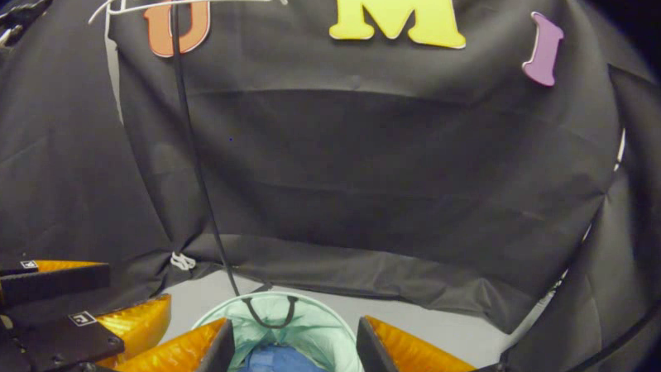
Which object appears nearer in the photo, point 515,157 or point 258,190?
point 515,157

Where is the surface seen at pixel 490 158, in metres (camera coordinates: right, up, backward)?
(0.501, 0.115, -0.718)

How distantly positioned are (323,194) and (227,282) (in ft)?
2.083

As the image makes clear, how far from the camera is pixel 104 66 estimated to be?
2.045 ft

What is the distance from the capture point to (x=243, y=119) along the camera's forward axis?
0.770 meters

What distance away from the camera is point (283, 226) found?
39.55 inches

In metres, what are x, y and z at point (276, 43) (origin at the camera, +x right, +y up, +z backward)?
(-0.133, 0.469, -0.642)

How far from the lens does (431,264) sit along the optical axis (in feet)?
3.517

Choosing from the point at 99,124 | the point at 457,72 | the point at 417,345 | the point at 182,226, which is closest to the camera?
the point at 417,345

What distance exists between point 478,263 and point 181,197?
1295 millimetres

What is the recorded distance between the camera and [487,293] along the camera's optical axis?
101.6 centimetres

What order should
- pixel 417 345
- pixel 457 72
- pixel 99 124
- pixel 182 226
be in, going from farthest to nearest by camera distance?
pixel 182 226, pixel 99 124, pixel 457 72, pixel 417 345

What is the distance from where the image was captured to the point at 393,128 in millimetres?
728

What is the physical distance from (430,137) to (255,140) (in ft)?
1.745

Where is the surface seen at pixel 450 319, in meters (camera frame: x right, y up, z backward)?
(0.601, -0.684, -1.016)

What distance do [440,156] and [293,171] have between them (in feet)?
1.534

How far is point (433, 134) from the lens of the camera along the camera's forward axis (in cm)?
71.5

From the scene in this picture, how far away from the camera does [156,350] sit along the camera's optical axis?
0.264 ft

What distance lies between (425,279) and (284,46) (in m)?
1.155

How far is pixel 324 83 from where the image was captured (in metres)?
0.685

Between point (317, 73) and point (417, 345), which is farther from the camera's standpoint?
point (317, 73)

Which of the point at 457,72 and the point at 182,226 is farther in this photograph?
the point at 182,226

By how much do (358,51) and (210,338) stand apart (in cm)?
73.5
